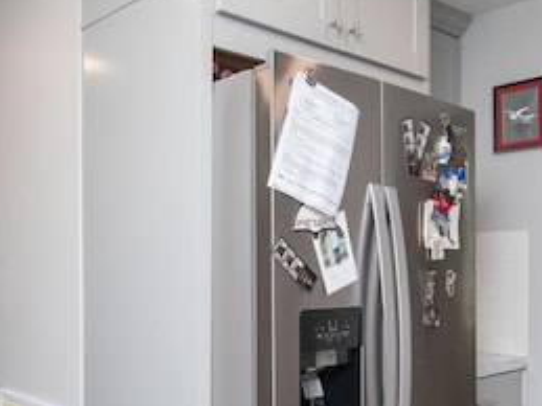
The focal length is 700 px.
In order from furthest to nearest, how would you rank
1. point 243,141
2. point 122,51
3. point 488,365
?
1. point 488,365
2. point 122,51
3. point 243,141

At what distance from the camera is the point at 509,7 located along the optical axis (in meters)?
3.08

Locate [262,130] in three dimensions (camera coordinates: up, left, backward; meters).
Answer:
(0.16, 0.02, -1.64)

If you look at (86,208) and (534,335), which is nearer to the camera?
(86,208)

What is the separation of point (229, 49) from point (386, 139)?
0.47 m

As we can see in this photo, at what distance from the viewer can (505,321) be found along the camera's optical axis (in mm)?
2933

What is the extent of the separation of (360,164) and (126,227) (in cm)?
67

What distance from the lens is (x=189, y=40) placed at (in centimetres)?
179

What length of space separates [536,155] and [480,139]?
10.7 inches

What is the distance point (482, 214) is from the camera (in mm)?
3052

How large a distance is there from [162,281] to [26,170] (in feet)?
3.07

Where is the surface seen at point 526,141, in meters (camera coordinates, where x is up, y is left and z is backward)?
(0.23, -1.02, -2.93)

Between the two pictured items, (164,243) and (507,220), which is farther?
(507,220)

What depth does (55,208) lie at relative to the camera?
228cm

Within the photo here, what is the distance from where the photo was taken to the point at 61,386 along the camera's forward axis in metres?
2.19

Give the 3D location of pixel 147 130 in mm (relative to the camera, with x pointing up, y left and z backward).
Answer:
(188, 333, -1902)

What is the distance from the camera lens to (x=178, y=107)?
1794mm

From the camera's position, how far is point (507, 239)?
296cm

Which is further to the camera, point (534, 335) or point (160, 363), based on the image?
point (534, 335)

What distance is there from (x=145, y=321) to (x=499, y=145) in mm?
1826

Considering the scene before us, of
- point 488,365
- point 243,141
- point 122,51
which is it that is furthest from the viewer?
point 488,365

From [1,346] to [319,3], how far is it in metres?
1.67

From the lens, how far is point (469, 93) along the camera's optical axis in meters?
3.17
